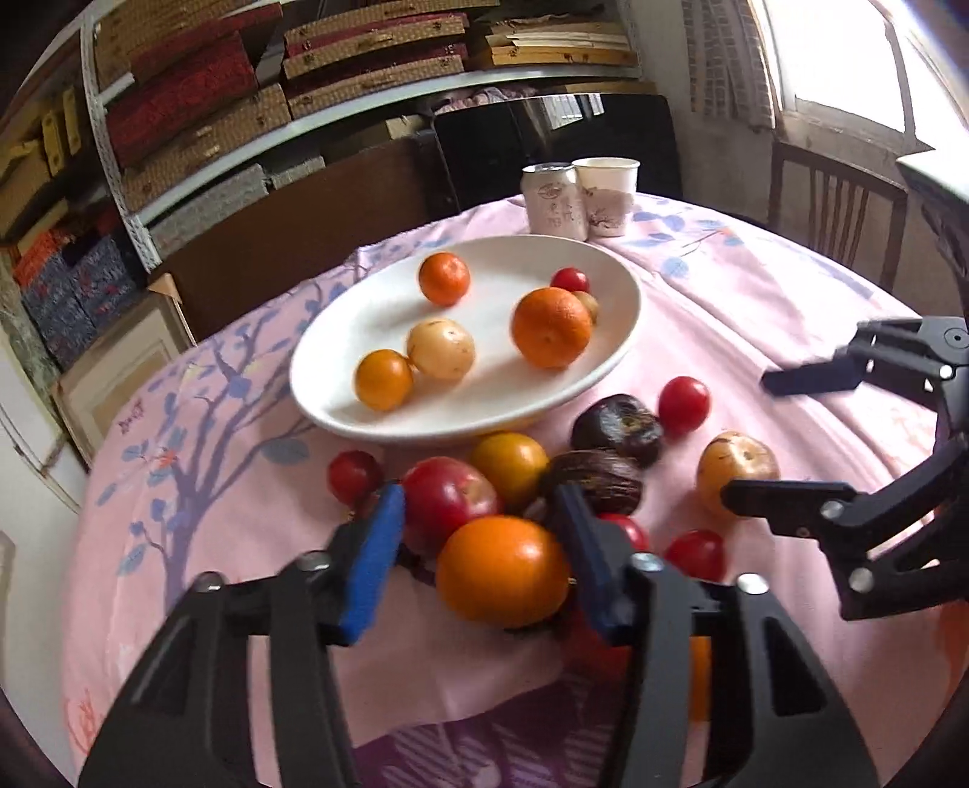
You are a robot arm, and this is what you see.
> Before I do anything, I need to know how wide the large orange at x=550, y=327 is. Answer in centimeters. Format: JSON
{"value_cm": 4.6}
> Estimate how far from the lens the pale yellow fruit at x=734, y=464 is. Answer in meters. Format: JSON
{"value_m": 0.127}
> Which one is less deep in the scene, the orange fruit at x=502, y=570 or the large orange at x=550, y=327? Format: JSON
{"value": "orange fruit"}
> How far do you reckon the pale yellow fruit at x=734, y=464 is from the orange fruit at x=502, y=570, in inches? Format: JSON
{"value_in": 4.2}
